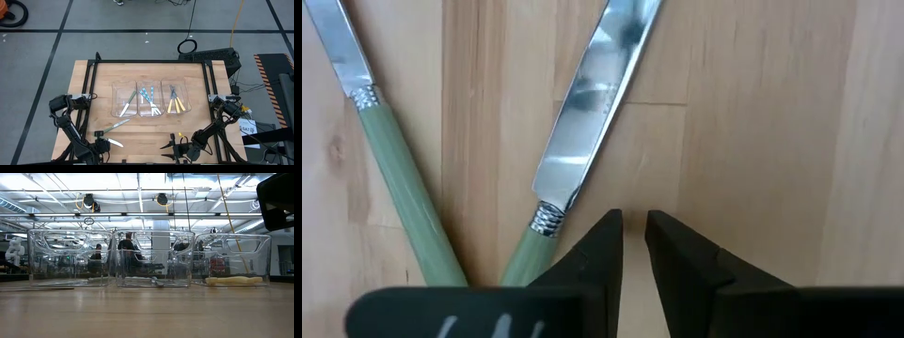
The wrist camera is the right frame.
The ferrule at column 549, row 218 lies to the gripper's left.
